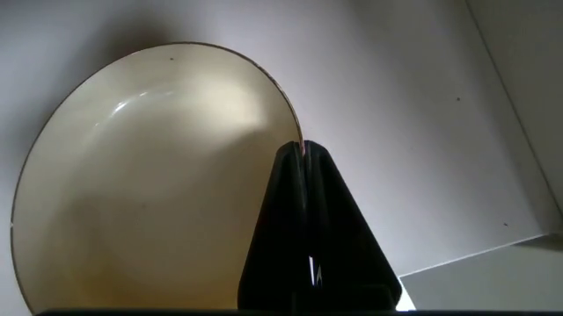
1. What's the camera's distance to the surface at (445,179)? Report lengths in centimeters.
Approximately 17.3 centimeters.
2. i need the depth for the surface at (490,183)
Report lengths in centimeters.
Roughly 17.2 centimeters from the viewpoint.
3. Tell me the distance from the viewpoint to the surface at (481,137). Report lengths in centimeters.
Depth: 17.3 centimeters.
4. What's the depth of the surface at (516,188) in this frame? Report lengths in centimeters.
Depth: 17.3 centimeters.
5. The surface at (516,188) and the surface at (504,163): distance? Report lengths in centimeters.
Looks like 1.7 centimeters.
